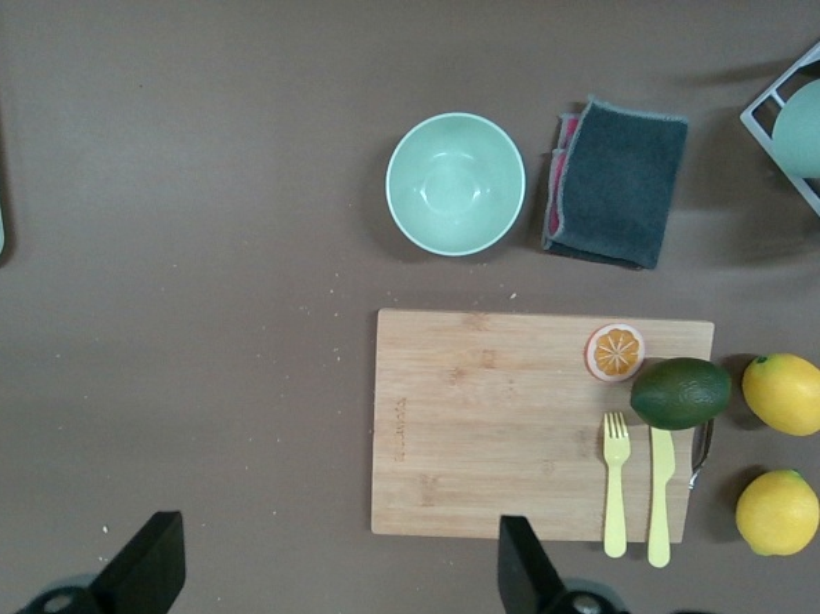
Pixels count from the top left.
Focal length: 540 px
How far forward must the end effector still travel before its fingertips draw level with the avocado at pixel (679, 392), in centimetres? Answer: Approx. 30 cm.
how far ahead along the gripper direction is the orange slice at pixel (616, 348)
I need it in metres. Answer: The orange slice at pixel (616, 348): 0.35 m.
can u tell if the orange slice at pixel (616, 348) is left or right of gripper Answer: For the orange slice at pixel (616, 348), it's right.
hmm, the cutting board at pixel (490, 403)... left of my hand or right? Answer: Pretty sure it's right.
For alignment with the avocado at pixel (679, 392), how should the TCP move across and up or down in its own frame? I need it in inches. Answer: The alignment correction needed for the avocado at pixel (679, 392) in the gripper's own frame is 11 in to the right and 1 in down.
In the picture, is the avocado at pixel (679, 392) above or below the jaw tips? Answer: In the picture, the avocado at pixel (679, 392) is above the jaw tips.
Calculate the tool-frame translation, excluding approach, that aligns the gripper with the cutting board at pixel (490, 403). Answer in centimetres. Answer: Go 12 cm to the right and 5 cm down.
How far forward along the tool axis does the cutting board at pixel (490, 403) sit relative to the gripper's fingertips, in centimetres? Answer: I'd say 37 cm.
